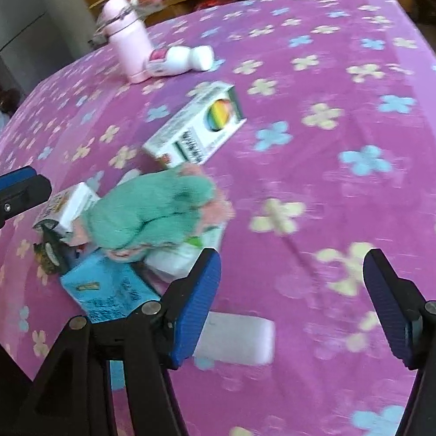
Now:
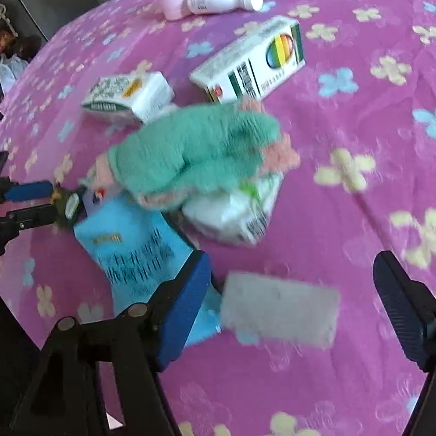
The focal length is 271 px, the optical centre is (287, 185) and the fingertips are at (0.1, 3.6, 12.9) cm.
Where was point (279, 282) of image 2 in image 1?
[224, 315]
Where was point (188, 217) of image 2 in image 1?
[149, 266]
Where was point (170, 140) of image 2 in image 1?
[128, 205]
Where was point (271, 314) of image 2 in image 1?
[221, 343]
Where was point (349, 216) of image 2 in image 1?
[280, 256]
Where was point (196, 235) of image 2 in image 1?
[157, 281]
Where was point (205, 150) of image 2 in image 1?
[156, 211]
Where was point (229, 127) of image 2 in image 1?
[172, 192]
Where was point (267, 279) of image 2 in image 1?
[215, 313]
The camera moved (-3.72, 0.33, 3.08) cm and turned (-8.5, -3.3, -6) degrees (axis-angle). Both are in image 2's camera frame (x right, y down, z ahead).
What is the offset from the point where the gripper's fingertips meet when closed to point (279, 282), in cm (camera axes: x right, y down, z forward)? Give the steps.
In image 1: (224, 315)
Lens distortion: too large to triangulate
Depth ~ 11.9 cm
Right of the camera = (x - centre x) * depth / focal length = (279 - 287) * 11.9 / 271 = -0.4 cm
Down from the camera = (y - centre y) * depth / focal length = (282 - 185) * 11.9 / 271 = 4.3 cm
From the fingertips = (right, down, depth) - fingertips = (-0.4, 4.3, 11.9) - (0.1, 3.6, 12.9) = (-0.5, 0.7, -1.0) cm
Between the fingers? yes
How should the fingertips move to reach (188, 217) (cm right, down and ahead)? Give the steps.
In image 1: (149, 266)
Lens distortion: too large to triangulate
Depth ~ 16.8 cm
Right of the camera ~ -6.5 cm
Down from the camera ~ 2.0 cm
From the fingertips = (right, down, depth) - fingertips = (-6.5, 2.0, 16.8) - (0.1, 3.6, 12.9) = (-6.6, -1.6, 3.9) cm
Between the fingers? no
